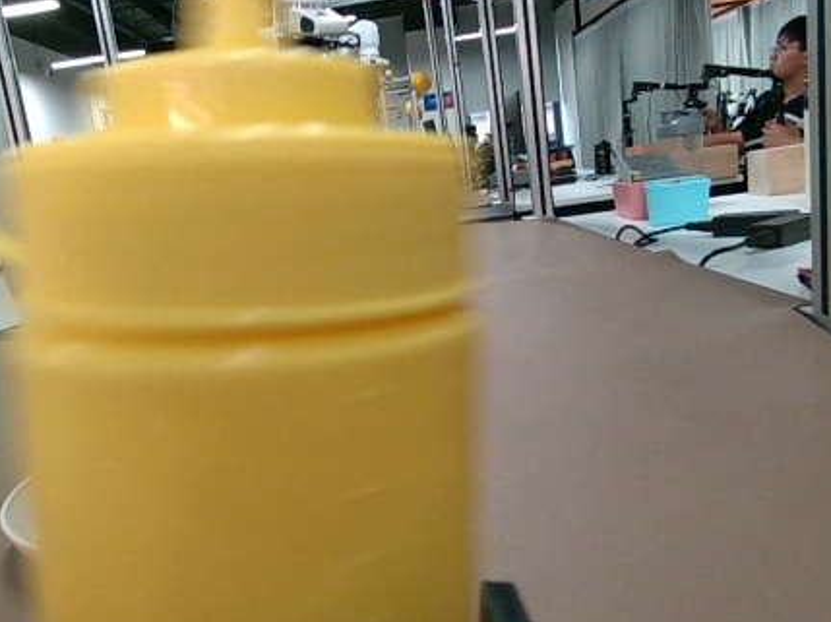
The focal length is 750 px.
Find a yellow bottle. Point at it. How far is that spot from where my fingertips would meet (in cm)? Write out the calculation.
Where the fingertips would meet: at (309, 609), depth: about 16.4 cm
Yellow bottle: at (245, 431), depth: about 8.3 cm
Ahead = object depth - fingertip depth = 8.3 - 16.4 = -8.1 cm
Right of the fingertips: about -0.2 cm
Down from the fingertips: about -4.9 cm
Straight-line distance = sqrt(ahead^2 + right^2 + down^2) = sqrt((-8.1)^2 + (-0.2)^2 + (-4.9)^2) = 9.5 cm
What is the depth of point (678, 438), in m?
0.397
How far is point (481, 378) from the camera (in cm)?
55.3
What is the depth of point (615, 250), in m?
1.074
